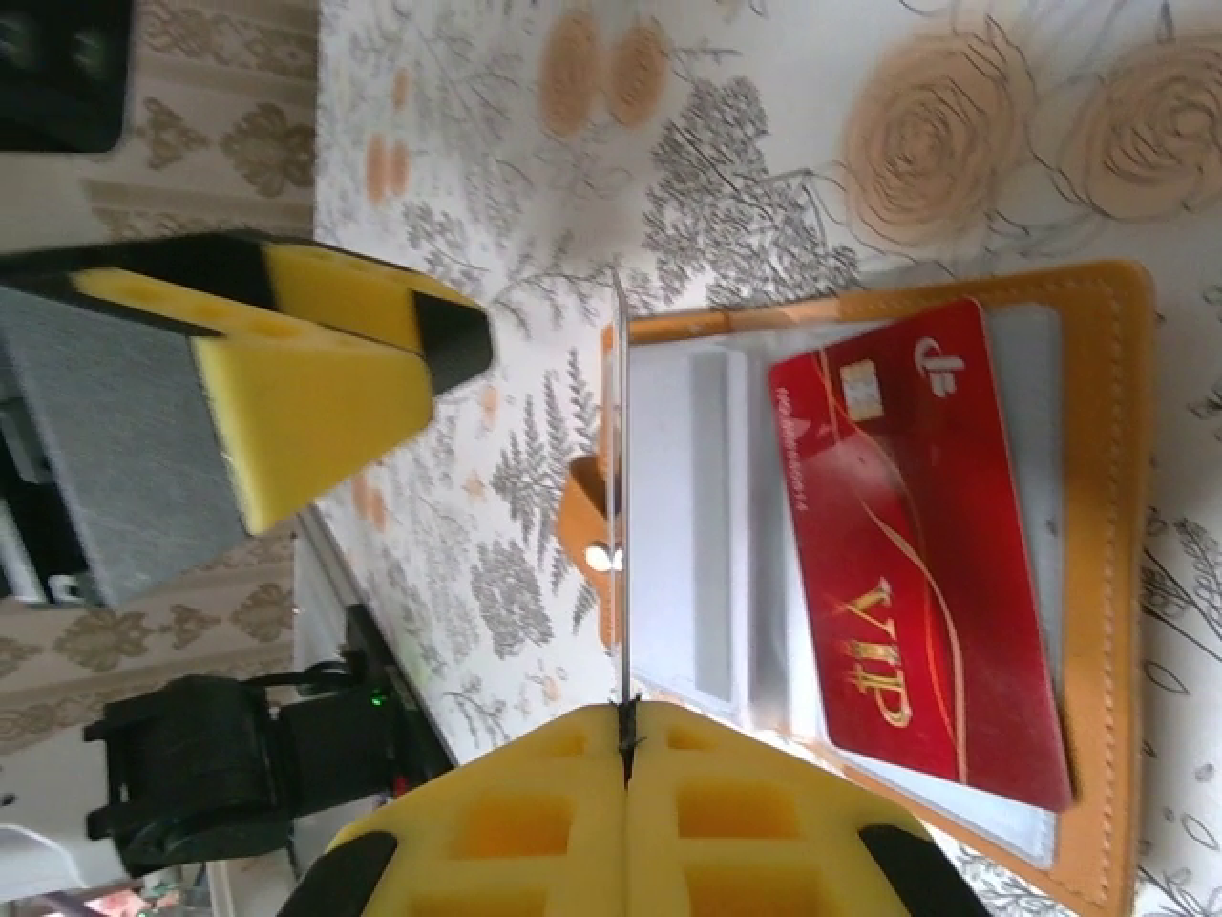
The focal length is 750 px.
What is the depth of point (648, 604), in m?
0.21
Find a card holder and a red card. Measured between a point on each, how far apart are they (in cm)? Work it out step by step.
Card holder: at (1079, 858), depth ≈ 12.1 cm
Red card: at (936, 682), depth ≈ 13.7 cm
Gap in the image plane ≈ 2.9 cm
Depth gap = 13.7 − 12.1 = 1.6 cm
Distance = √(gap in the image plane² + depth gap²) = √(2.9² + 1.6²) = 3.3 cm
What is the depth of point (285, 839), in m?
0.39
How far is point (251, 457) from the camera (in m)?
0.12
